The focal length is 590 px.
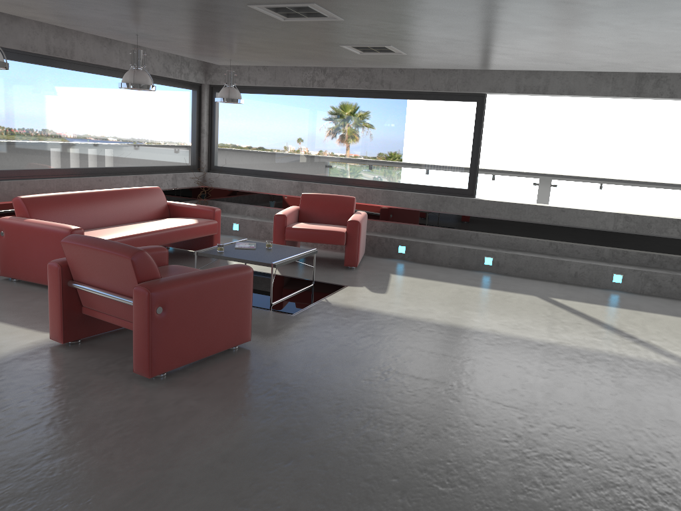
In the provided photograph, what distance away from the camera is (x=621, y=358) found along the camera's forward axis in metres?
5.06

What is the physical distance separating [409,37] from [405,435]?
142 inches

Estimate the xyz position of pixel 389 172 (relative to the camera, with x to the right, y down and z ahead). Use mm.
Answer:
(764, -1294, 9214)

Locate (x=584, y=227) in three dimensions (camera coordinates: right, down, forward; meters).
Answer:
(3.34, -0.39, 8.07)

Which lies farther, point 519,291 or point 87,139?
point 87,139

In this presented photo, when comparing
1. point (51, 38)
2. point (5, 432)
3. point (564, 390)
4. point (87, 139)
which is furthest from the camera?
point (87, 139)

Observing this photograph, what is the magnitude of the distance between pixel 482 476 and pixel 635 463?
95 cm

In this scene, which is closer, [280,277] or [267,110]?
[280,277]

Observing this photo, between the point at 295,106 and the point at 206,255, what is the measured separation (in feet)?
14.1

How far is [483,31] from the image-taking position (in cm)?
488

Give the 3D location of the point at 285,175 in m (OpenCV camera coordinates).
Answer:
(-0.92, -1.33, 9.87)

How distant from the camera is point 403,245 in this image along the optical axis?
8.71 metres

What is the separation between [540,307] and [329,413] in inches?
145

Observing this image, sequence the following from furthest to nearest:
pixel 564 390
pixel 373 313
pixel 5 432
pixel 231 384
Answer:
1. pixel 373 313
2. pixel 564 390
3. pixel 231 384
4. pixel 5 432

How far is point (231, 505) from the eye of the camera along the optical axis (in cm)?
273

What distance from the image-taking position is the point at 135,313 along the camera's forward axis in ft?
12.9

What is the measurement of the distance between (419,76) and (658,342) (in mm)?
4945

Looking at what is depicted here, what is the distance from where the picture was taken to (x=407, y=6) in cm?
416

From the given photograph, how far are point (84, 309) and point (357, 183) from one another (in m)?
5.58

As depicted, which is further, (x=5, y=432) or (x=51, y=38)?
(x=51, y=38)

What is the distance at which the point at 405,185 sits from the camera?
29.8 ft

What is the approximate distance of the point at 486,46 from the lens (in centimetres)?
561

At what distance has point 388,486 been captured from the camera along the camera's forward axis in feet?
9.73
